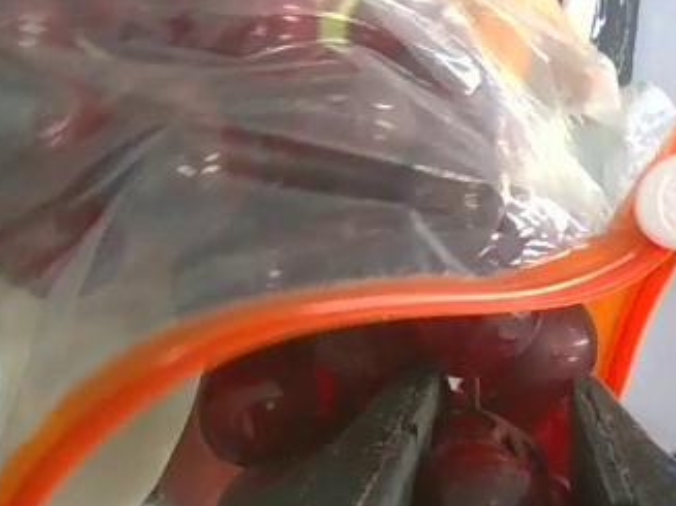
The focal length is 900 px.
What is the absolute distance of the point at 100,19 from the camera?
14.4 centimetres

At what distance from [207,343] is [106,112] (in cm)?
4.0

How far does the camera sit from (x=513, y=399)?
13.1 centimetres

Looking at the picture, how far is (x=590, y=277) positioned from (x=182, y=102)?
0.064 m

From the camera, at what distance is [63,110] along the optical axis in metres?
0.141

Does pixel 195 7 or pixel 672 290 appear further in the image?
pixel 672 290

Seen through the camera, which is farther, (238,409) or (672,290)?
(672,290)

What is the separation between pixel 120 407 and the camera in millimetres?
126

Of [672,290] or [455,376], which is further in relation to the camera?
[672,290]

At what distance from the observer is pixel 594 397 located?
0.123 m

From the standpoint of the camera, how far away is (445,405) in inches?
5.15

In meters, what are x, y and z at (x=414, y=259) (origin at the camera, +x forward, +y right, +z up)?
(0.126, 0.011, -0.001)

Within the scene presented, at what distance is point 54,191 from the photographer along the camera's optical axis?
0.140 m

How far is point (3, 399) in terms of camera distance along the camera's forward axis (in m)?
0.144

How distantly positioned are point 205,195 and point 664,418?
690mm

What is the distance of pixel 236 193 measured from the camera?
13.2 centimetres

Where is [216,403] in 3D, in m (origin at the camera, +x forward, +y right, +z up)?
(0.136, -0.017, -0.022)

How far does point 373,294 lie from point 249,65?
41 mm

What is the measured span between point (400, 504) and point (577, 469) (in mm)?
31

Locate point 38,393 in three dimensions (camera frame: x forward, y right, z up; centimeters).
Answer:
(13.9, -4.2, -2.1)
